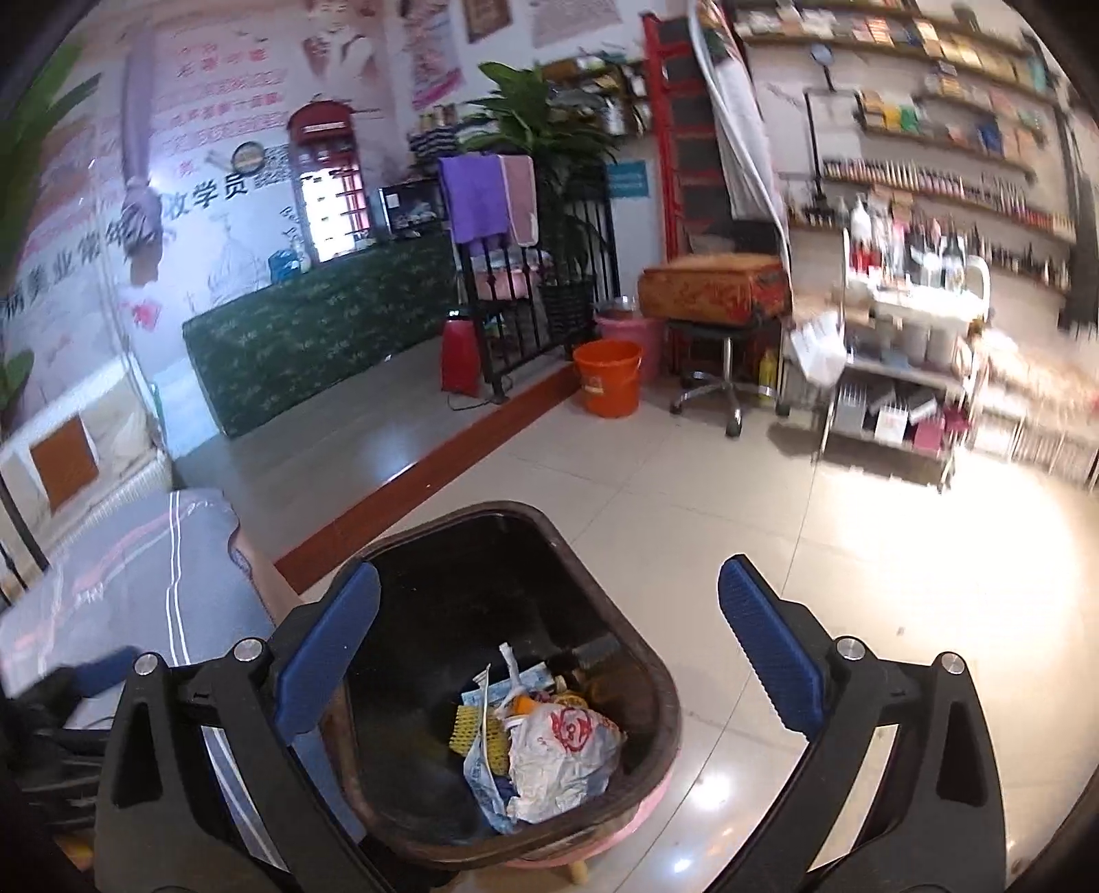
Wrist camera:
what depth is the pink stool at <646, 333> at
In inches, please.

Approximately 71.6 in.

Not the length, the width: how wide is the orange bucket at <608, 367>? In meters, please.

0.236 m wide.

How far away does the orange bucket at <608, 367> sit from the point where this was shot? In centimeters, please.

161.4 cm.

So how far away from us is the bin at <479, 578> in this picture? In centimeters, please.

Roughly 41.1 cm.

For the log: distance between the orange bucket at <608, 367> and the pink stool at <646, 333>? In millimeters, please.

349 mm

